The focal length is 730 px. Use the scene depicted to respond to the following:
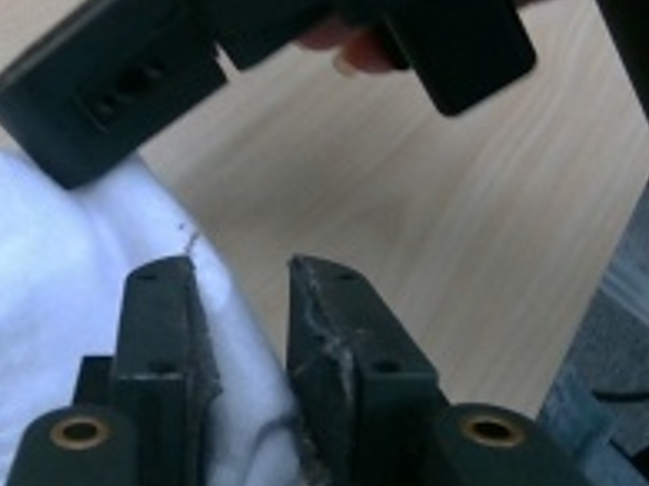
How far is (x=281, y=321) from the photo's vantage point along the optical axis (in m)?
0.180

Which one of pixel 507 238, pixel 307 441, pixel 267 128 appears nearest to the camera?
pixel 307 441

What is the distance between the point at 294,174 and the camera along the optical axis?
20.9 cm

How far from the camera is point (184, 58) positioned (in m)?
0.117

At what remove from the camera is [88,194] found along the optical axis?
11.7 cm

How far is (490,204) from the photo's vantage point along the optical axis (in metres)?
0.241

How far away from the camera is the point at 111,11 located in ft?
0.373

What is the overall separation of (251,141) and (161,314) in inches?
5.14

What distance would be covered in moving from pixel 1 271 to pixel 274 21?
0.055m

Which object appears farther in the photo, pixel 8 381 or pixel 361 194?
pixel 361 194

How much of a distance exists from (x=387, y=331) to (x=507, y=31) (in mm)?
63

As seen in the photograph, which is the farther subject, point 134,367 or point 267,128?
point 267,128

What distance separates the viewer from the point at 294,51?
0.238 metres

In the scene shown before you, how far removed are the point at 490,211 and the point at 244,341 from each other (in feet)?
0.510

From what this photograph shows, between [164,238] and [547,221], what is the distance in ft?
0.551

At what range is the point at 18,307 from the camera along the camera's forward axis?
0.309 feet

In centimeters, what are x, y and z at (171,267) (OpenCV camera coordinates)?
(-2.1, 0.3, 9.5)

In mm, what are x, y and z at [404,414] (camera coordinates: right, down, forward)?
(8, 17, 75)

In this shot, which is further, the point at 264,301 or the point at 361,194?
the point at 361,194

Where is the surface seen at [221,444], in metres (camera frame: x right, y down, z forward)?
(-0.013, 0.026, 0.090)

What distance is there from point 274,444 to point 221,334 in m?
0.016

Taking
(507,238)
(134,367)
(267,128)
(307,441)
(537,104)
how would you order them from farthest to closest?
(537,104) > (507,238) > (267,128) > (307,441) > (134,367)

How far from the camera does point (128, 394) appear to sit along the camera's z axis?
69mm
